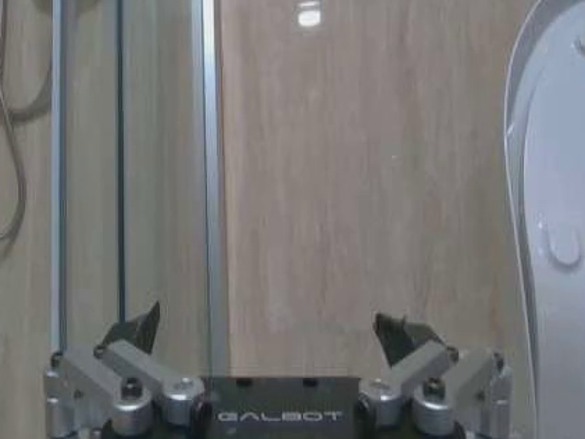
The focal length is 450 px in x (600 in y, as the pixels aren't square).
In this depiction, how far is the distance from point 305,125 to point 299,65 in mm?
92

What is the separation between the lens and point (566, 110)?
1.828ft

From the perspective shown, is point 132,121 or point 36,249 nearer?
point 132,121

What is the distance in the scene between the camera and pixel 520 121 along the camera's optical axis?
567 millimetres

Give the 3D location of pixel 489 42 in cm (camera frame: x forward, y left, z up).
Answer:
(87.1, -36.6, 25.1)

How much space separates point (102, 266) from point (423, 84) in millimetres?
657

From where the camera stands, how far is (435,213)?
866 mm

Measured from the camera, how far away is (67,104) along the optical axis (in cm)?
43.9

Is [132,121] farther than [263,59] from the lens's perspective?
No

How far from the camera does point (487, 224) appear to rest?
859 millimetres

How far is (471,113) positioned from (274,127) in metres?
0.37

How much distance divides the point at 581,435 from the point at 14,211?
958mm

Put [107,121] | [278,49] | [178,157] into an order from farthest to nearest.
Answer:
[278,49]
[178,157]
[107,121]

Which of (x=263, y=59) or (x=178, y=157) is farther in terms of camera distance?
(x=263, y=59)

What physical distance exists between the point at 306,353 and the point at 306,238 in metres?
0.16

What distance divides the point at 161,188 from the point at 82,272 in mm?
243

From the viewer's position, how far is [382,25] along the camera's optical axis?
0.89 metres

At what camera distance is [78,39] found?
46.3 cm

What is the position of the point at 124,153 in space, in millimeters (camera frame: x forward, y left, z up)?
(486, 188, 55)

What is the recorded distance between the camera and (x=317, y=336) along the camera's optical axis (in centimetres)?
85.6

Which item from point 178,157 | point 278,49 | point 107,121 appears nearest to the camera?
point 107,121

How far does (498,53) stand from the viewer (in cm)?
86.8

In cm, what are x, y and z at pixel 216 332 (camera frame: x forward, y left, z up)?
(80.7, 14.0, -14.9)
